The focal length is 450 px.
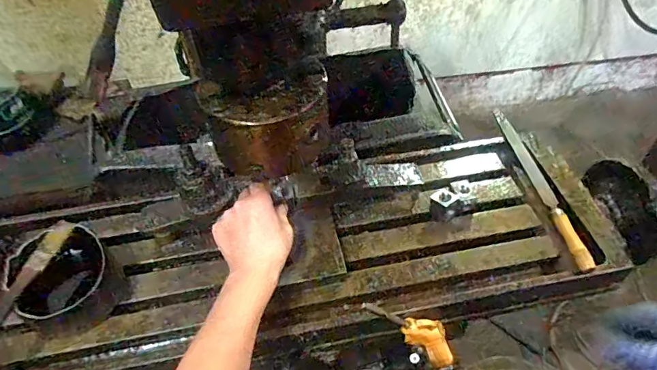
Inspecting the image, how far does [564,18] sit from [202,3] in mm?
1870

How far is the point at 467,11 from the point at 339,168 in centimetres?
142.9

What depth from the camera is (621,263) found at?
20.61 inches

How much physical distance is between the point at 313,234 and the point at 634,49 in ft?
6.983

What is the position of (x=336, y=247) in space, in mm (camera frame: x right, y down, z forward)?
(9, 74, 531)

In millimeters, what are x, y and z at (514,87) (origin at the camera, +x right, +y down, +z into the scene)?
(843, -444, 2038)

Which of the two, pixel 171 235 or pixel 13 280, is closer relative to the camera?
pixel 13 280

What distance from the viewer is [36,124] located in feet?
4.519

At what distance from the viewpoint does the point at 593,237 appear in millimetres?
553

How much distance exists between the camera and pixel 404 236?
562 millimetres

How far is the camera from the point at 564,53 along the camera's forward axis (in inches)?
76.89

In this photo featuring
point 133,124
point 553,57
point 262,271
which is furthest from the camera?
point 553,57

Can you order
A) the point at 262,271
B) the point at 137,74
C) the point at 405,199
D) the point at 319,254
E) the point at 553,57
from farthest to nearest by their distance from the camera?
the point at 553,57, the point at 137,74, the point at 405,199, the point at 319,254, the point at 262,271

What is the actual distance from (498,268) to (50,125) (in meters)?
1.418

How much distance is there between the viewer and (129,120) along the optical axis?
27.79 inches

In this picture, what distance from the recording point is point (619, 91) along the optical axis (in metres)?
2.142

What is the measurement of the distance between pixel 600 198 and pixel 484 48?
54.12 inches

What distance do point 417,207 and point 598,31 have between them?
1.793 metres

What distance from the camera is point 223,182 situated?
1.706 ft

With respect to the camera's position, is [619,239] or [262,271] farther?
[619,239]

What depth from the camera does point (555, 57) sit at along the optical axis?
6.399ft

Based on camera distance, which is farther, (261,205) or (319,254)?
(319,254)

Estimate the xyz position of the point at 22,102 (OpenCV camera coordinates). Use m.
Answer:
(-0.913, -0.247, 1.342)
